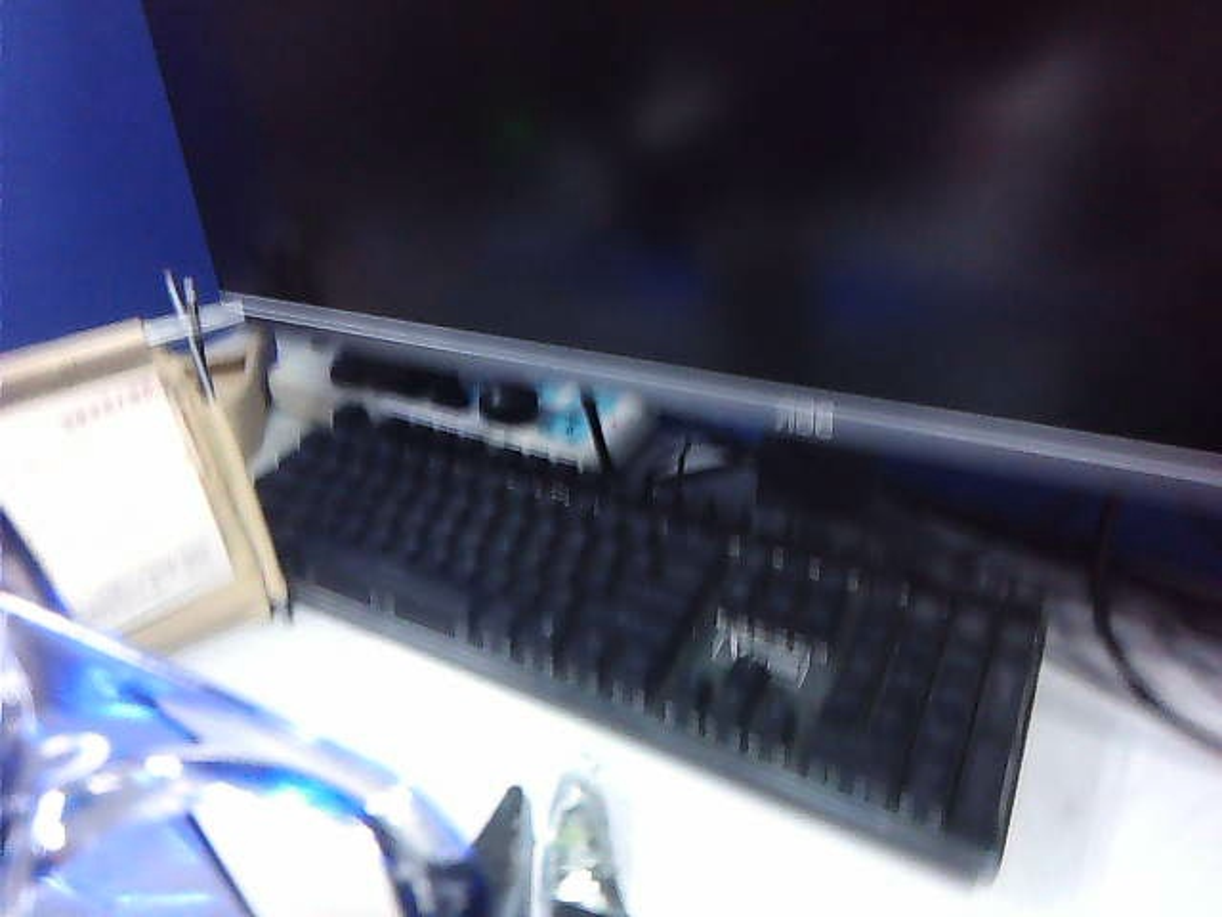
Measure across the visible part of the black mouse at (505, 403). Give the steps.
Physical span ≈ 3.7 cm
Endpoints: (480, 403), (537, 403)
Span in the image = 537 − 480 = 57 px
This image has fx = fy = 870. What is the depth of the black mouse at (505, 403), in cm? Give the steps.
Distance = focal length × physical span ÷ span in the image = 870 × 3.7 ÷ 57 = 56.5 cm
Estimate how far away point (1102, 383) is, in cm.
31.9
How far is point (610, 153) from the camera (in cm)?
34.3
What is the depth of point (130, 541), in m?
0.418
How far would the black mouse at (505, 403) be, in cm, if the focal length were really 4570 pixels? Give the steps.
Distance = focal length × physical span ÷ span in the image = 4570 × 3.7 ÷ 57 = 296.6 cm
